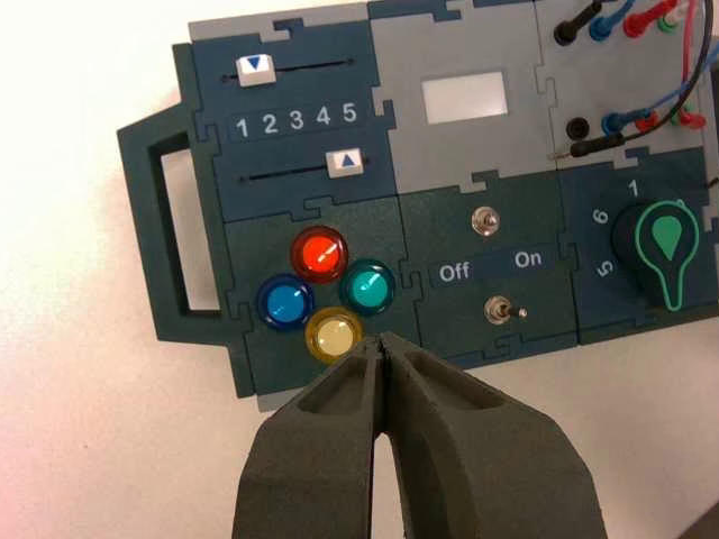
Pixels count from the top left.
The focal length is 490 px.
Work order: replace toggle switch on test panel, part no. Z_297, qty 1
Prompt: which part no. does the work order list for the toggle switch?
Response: The part number listed is Z_297.

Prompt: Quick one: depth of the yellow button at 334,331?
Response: 10.9 inches

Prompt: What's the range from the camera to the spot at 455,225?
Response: 11.5 inches

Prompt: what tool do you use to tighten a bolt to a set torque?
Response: A torque wrench

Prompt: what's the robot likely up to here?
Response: Likely operating controls on a panel

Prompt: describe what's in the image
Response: A dark gripper is over a panel of interlocking tiles with sliders, coloured round buttons, toggle switches, a dial and plugged cables, lying on a pale surface.

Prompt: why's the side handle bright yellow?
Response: It's dark green, not yellow

